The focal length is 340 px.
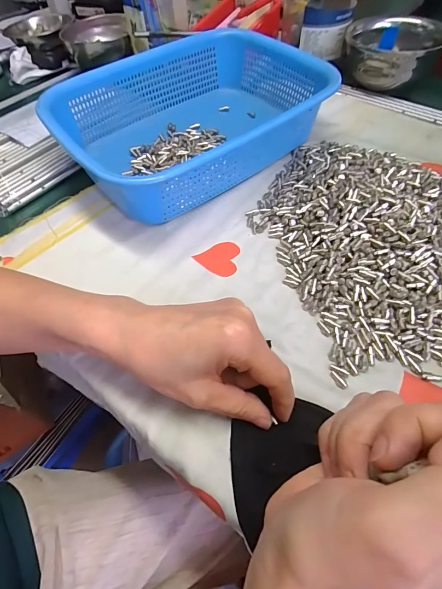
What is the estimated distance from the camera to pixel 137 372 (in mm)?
197

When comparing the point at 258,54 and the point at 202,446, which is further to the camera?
the point at 258,54

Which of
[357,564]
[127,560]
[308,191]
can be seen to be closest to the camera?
[357,564]

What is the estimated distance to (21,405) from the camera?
649 millimetres

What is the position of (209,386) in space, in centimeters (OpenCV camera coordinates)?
(-0.7, 5.3, 19.8)

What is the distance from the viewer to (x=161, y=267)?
0.298 m

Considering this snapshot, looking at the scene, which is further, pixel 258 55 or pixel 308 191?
pixel 258 55

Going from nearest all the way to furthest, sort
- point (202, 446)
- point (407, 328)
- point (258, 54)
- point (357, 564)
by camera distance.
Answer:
point (357, 564) → point (202, 446) → point (407, 328) → point (258, 54)

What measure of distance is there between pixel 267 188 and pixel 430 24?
0.323 metres

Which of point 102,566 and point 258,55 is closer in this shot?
point 102,566

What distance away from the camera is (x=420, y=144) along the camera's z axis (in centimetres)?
37.6

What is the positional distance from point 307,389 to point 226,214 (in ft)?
0.609

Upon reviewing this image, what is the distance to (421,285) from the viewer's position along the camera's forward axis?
260 millimetres

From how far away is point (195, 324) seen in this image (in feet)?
0.631

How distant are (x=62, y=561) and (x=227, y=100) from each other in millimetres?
564

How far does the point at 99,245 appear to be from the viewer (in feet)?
1.045

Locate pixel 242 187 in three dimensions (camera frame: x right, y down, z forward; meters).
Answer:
(0.023, -0.115, 0.355)

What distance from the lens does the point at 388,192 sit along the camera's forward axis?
30.0cm

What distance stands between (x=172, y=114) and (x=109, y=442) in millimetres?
782

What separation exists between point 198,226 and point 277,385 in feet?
0.609

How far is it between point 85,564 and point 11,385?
363 millimetres

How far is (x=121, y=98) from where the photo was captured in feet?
1.290

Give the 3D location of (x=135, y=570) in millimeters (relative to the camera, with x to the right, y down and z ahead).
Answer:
(-91, 293, 373)
